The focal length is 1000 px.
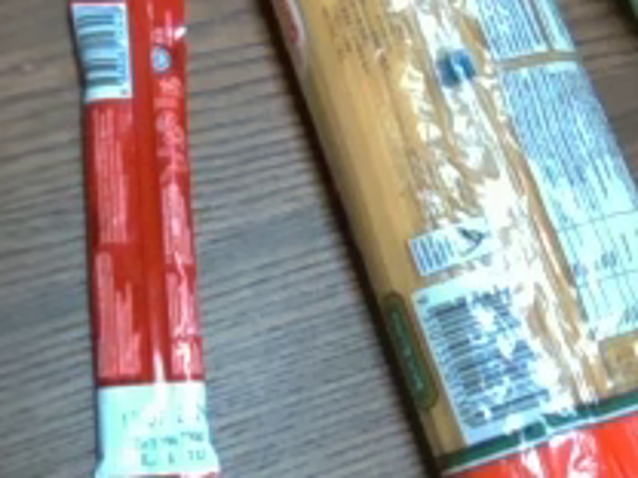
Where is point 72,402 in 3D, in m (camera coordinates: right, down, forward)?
(-0.068, 0.045, 0.267)

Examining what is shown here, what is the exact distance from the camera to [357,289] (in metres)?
0.296

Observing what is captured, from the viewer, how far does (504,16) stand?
0.965ft

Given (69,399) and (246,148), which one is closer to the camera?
(69,399)

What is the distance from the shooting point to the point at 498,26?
0.293 metres

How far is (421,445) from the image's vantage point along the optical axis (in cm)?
28.5

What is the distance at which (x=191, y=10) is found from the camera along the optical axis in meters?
0.313

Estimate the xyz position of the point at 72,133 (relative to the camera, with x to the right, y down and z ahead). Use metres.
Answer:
(-0.072, -0.030, 0.292)

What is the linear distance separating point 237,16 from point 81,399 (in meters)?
0.128

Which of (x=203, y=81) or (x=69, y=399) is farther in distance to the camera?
(x=203, y=81)

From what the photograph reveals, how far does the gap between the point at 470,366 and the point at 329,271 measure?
5.3 centimetres

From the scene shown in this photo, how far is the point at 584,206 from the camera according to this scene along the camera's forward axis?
282 mm

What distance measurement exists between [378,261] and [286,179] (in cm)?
4.1

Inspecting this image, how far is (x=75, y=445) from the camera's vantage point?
264mm

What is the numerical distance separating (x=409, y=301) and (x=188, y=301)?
0.061m

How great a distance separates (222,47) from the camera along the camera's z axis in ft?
1.021

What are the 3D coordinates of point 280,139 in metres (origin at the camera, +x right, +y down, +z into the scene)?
(-0.012, -0.029, 0.306)

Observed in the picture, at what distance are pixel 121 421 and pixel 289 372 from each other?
0.051 m

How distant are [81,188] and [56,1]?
2.36 inches

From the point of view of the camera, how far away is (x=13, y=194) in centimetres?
28.2
